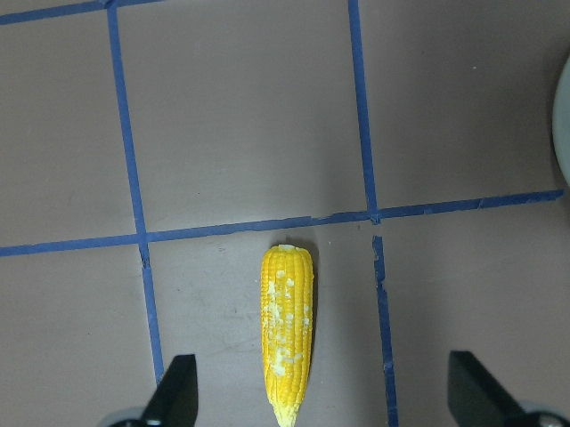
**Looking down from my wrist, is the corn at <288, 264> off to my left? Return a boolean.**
True

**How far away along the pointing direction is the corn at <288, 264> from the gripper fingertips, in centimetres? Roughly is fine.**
Approx. 22 centimetres.

